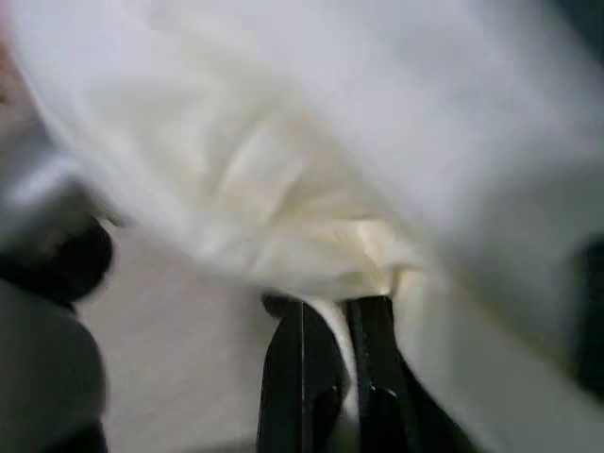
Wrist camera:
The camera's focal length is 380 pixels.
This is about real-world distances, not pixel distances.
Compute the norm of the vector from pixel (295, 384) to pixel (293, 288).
Roughly 1.7 centimetres in a straight line.
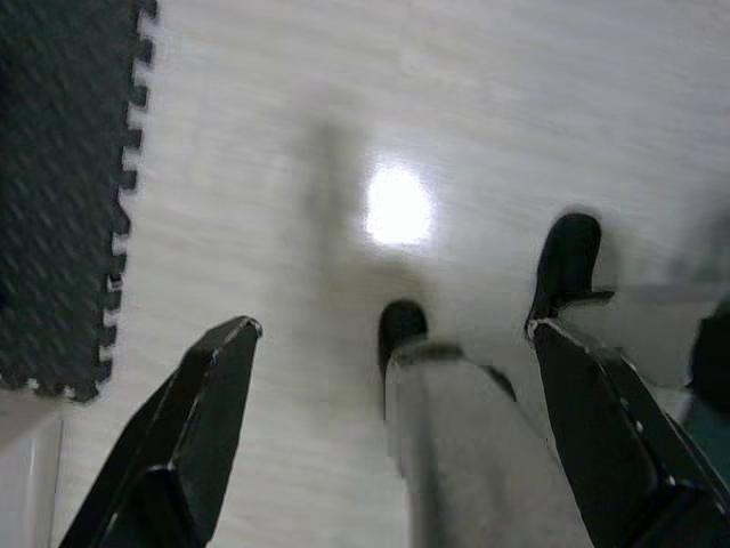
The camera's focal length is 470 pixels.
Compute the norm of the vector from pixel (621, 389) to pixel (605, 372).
Roughly 0.4 centimetres in a straight line.
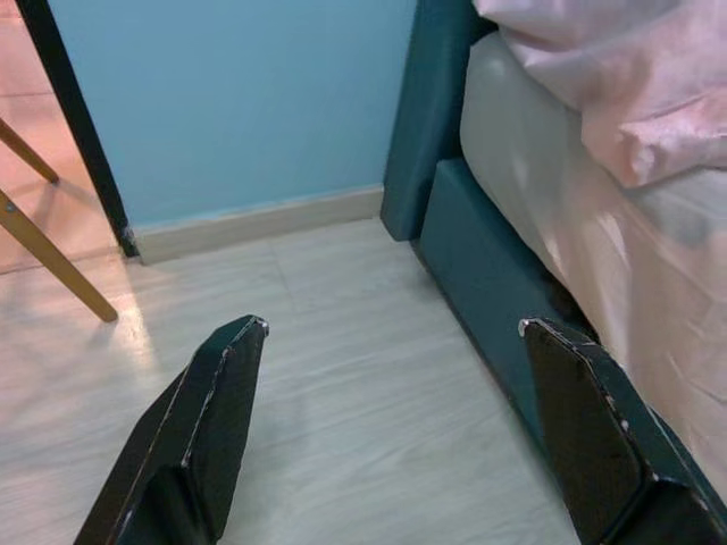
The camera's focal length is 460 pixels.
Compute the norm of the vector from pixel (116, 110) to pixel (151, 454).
Roughly 69.4 centimetres in a straight line.
